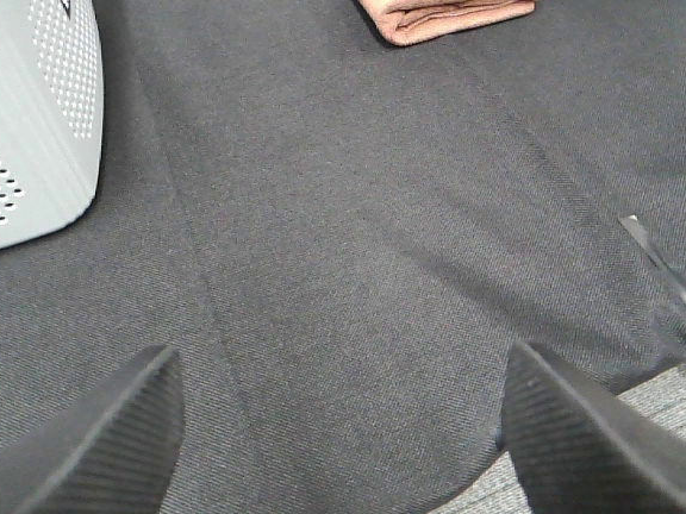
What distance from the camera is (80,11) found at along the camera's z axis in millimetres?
469

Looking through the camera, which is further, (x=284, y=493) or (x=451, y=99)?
(x=451, y=99)

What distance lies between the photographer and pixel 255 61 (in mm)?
532

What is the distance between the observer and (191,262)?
1.354 ft

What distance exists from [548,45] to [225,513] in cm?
46.4

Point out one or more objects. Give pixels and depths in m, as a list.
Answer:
- towel (446, 0): 0.509 m
- grey perforated basket (23, 116): 0.346 m

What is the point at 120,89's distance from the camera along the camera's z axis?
513 millimetres

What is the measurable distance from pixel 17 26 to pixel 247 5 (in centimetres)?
29.0

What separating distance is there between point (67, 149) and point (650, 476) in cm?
39.7

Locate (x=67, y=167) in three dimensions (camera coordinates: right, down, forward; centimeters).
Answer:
(-18.5, -6.0, 39.4)

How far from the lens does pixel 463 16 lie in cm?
54.0

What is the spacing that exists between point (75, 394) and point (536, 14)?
0.508 metres

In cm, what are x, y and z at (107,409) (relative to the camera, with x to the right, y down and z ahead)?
(-3.5, 2.3, 9.0)

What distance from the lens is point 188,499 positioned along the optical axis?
0.328 m

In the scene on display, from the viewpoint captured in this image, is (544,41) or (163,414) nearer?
(163,414)

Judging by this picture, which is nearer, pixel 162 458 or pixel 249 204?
pixel 162 458

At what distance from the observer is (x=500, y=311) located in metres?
0.387

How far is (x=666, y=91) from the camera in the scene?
0.498 m
